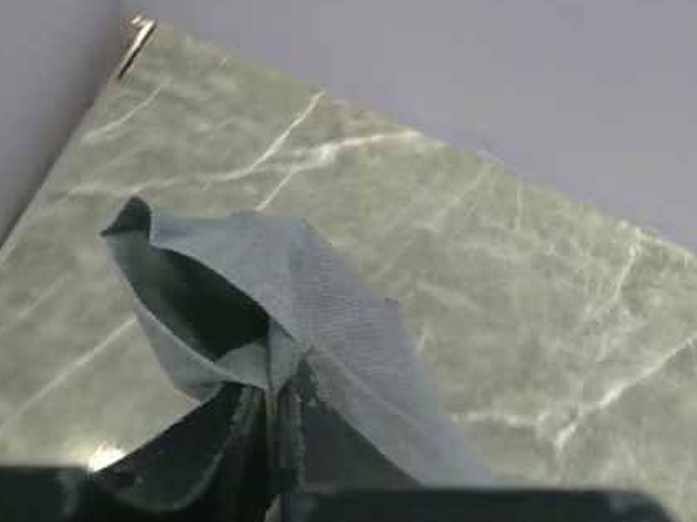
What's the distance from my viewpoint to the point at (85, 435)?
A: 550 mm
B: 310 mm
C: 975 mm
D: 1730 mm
B
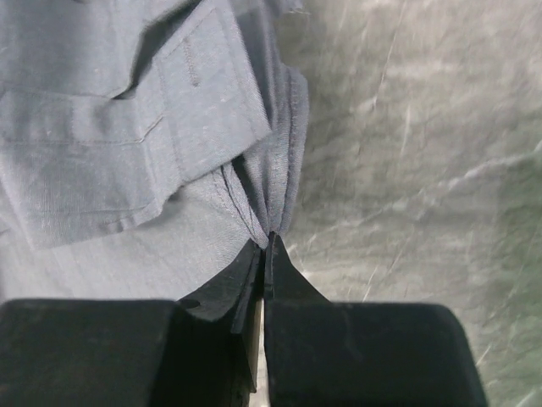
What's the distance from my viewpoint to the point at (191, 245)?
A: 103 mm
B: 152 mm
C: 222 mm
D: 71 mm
C
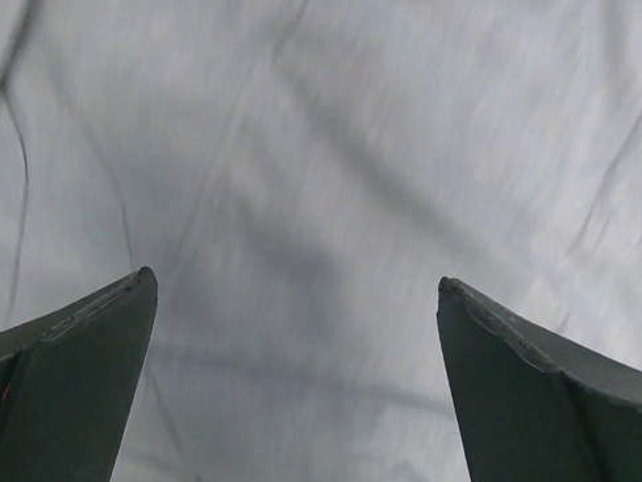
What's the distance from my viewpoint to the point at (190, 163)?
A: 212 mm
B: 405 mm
A
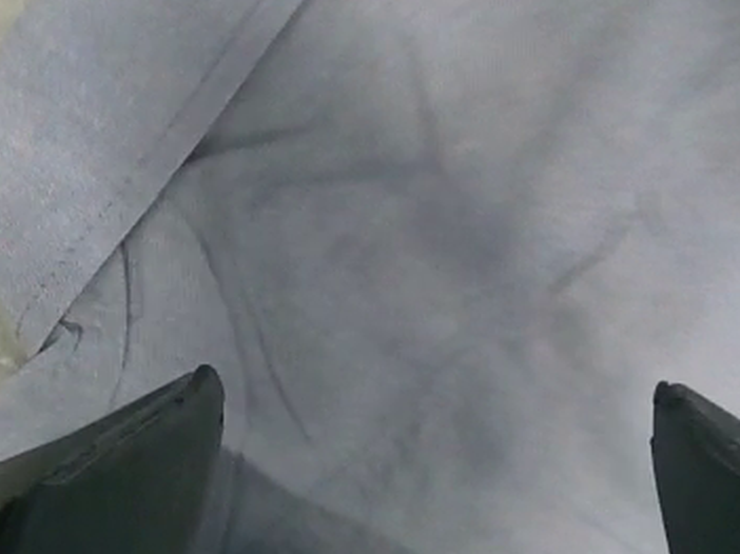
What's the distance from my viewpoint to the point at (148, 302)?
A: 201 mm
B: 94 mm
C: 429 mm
A
